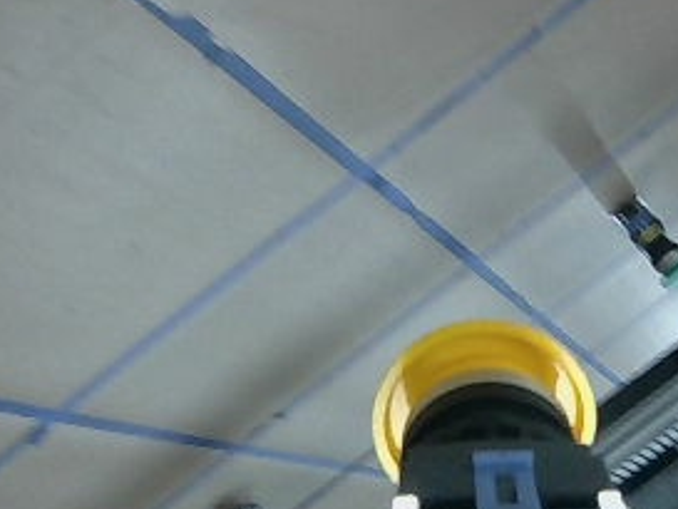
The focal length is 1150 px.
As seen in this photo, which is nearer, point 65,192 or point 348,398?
point 65,192

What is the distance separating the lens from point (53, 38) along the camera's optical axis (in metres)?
0.464

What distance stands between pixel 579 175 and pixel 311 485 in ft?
1.392

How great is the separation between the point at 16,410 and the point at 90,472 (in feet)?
0.443

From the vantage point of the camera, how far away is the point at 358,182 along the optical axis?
27.24 inches

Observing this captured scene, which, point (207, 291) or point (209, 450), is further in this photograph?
point (209, 450)

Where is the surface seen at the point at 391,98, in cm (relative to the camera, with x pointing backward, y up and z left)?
(-63.4, 8.6, -2.9)

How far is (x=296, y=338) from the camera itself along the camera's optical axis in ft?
2.689

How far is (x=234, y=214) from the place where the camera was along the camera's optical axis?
642 mm

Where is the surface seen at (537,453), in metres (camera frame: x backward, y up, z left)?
(-0.148, -0.026, -0.026)

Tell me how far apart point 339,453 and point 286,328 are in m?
0.316

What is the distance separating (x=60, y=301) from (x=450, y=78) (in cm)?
24.6

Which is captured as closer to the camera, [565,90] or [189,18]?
[189,18]

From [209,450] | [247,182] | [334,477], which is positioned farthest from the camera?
[334,477]

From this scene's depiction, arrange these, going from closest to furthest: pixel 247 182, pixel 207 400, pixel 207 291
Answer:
pixel 247 182
pixel 207 291
pixel 207 400

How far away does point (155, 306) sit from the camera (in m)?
0.677

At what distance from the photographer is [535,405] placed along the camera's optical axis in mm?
176

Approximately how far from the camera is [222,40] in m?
0.519

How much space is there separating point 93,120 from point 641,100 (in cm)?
45.1

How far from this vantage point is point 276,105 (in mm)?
582

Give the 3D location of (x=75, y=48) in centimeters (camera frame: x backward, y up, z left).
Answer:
(-47.4, 8.3, 10.6)

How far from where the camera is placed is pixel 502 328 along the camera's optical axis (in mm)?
187

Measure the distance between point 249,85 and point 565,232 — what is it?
460 millimetres
